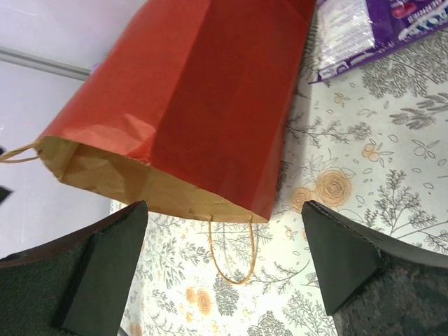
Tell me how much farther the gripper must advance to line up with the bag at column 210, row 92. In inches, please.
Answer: 4.5
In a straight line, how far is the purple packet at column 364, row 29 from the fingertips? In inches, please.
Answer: 8.4
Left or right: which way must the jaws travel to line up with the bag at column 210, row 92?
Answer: left
